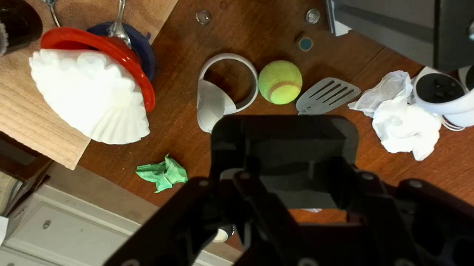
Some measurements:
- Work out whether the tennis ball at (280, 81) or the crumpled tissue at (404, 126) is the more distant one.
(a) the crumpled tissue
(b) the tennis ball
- a
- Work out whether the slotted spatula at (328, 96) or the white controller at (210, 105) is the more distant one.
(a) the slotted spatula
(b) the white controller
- a
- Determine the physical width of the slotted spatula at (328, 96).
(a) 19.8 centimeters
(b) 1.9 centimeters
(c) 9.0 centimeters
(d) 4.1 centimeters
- c
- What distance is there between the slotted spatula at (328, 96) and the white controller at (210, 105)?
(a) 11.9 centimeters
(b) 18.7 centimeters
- b
